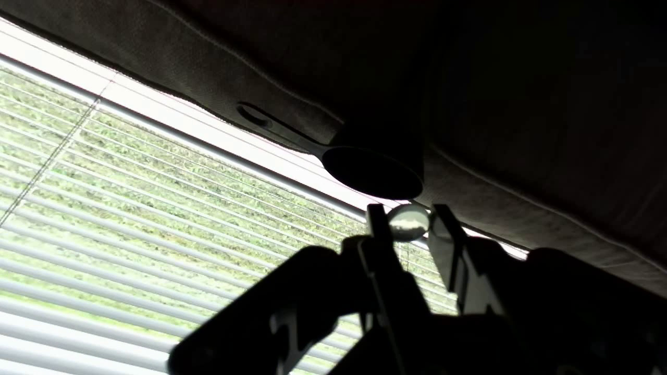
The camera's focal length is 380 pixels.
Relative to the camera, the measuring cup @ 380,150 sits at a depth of 29.6 centimetres.
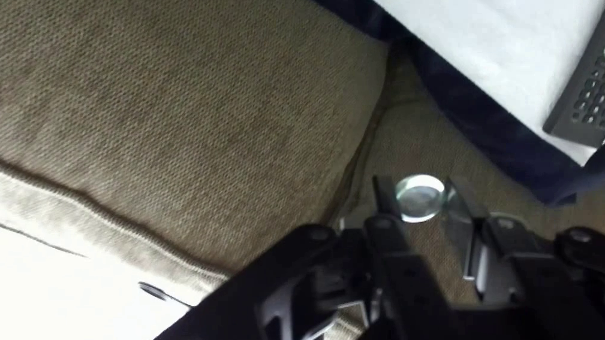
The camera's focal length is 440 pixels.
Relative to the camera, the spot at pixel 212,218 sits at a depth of 37.6 centimetres.
